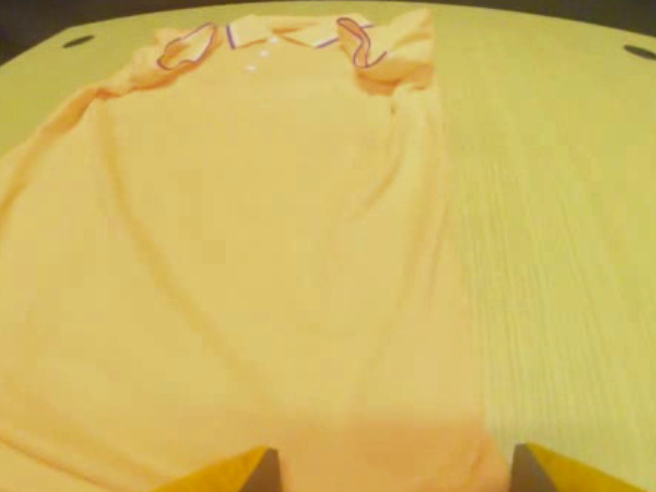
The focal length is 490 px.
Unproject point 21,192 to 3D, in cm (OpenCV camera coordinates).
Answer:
(-21.7, -4.4, 27.8)

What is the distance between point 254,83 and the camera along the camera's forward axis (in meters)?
0.384

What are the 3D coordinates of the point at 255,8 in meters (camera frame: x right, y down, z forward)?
(-0.123, -0.413, 0.636)

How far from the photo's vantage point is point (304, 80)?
1.254 ft

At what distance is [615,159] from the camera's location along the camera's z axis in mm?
281

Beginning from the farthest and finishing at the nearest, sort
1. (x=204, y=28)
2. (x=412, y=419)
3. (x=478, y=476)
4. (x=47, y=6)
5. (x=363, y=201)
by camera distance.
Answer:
(x=47, y=6) > (x=204, y=28) > (x=363, y=201) > (x=412, y=419) > (x=478, y=476)

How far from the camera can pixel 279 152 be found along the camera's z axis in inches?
11.60

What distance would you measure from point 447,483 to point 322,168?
0.207m

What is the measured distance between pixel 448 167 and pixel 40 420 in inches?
10.51

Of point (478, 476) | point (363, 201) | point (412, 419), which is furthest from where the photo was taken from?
point (363, 201)

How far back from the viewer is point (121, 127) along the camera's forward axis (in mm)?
336

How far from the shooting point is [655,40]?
541mm

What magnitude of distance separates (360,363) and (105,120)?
31.1 centimetres

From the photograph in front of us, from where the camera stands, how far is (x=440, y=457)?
5.73 inches

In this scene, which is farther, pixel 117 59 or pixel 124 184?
pixel 117 59

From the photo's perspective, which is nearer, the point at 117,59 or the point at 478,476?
the point at 478,476

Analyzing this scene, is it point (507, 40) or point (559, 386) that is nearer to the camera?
point (559, 386)

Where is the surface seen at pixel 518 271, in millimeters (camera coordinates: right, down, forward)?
(90, 14, 210)

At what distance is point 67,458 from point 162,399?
0.053 meters

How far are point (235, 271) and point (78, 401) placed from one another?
100 mm

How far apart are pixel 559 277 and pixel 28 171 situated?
1.163ft

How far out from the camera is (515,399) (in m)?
0.160

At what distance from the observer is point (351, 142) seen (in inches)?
11.86
